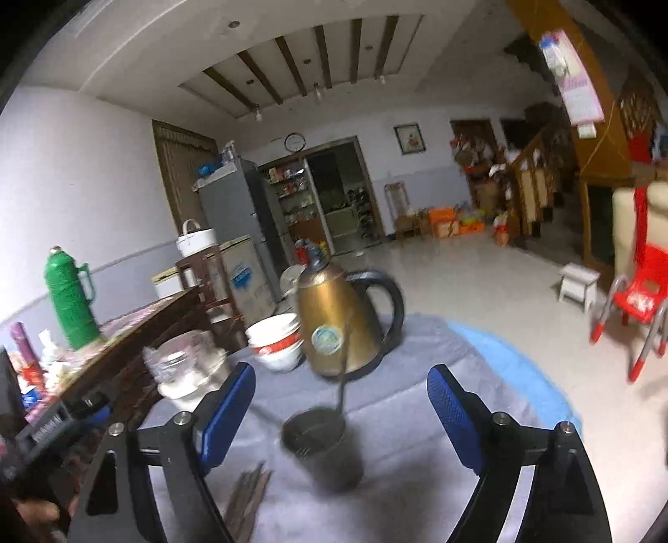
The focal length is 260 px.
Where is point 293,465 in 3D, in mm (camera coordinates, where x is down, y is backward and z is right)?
(248, -311, -64)

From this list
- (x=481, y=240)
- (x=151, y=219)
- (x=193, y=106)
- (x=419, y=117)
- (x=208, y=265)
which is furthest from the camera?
(x=419, y=117)

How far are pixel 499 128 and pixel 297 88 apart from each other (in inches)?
153.74

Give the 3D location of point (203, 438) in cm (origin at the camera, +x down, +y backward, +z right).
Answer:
(4.5, -6.3, -4.2)

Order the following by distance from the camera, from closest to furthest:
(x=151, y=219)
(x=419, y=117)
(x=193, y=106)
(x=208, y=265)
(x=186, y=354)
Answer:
(x=186, y=354), (x=208, y=265), (x=151, y=219), (x=193, y=106), (x=419, y=117)

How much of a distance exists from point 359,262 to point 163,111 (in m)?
3.319

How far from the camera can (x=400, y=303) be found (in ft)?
1.496

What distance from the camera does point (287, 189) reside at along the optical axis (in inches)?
171.06

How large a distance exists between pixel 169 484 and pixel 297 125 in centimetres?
483.4

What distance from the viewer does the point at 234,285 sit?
6.422 ft

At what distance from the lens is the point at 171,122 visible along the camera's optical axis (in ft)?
6.861

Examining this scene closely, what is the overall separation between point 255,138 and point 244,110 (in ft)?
3.068

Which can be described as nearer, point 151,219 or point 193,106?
point 151,219

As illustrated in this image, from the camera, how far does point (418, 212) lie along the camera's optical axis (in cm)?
414.3

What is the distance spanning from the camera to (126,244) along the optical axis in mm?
1447

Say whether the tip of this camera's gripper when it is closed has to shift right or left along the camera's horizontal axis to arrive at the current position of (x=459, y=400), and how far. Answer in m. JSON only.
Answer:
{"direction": "right", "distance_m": 0.044}

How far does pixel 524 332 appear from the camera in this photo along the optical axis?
1.206 meters

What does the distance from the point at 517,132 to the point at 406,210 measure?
10.482 feet

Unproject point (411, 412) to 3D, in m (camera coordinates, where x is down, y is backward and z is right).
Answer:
(0.180, -0.352, 0.111)

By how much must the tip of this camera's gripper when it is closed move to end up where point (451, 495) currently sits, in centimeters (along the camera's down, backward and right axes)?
(19.2, -7.4, 12.7)

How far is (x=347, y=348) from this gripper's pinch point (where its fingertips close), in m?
0.321

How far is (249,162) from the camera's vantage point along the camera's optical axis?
2742 mm

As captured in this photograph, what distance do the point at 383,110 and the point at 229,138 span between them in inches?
106.68

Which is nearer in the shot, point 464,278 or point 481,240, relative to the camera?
point 464,278

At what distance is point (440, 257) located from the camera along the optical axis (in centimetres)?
291.1

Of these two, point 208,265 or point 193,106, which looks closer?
point 208,265

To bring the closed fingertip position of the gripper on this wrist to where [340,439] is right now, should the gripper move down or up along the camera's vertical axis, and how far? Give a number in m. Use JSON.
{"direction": "down", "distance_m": 0.112}
